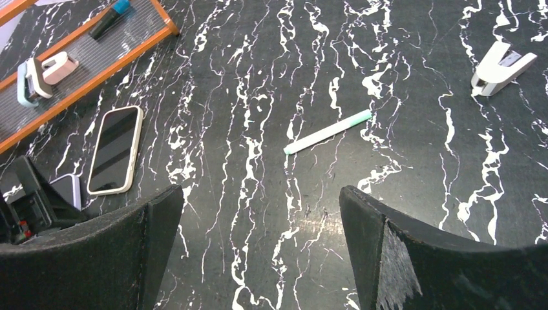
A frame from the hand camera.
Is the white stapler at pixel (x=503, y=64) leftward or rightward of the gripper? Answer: Right.
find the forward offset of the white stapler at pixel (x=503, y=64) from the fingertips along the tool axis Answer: About 21 centimeters.
